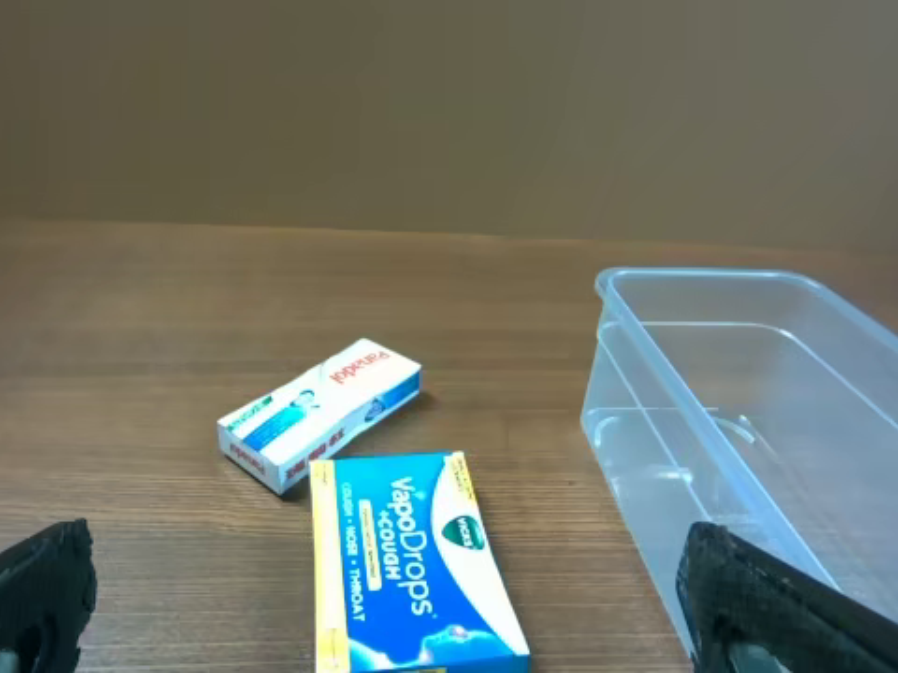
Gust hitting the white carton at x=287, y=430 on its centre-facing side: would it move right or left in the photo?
Left.
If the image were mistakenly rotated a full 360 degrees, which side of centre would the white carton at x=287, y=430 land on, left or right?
Left.
